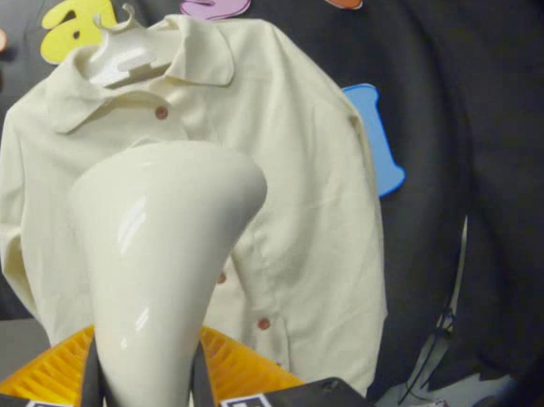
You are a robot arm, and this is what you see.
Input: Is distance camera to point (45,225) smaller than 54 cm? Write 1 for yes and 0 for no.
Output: 1
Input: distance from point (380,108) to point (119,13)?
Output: 67.5 cm.
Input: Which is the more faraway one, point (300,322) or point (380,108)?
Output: Point (380,108).
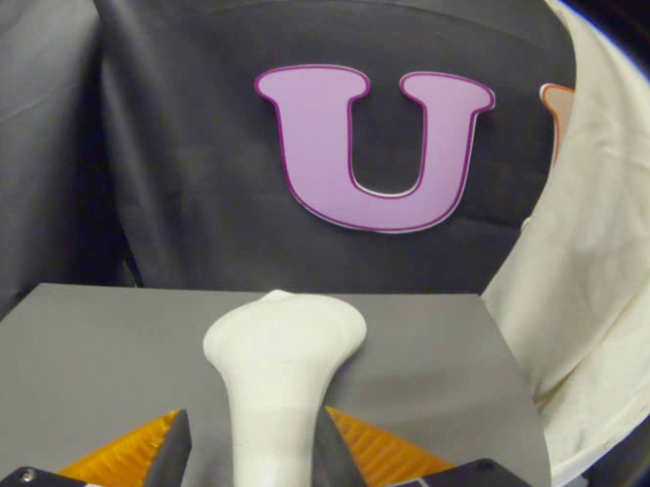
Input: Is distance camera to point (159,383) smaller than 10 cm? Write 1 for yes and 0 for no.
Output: 0
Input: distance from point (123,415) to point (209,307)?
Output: 13.4 cm.
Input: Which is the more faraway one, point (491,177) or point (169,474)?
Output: Point (491,177).
